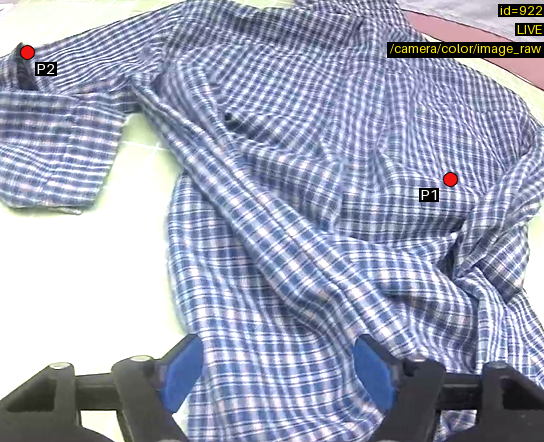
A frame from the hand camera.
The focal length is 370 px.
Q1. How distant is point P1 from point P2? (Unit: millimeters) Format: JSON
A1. {"estimate_mm": 407}

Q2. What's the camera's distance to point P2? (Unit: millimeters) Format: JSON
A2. {"estimate_mm": 256}

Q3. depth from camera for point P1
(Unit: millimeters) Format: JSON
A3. {"estimate_mm": 319}

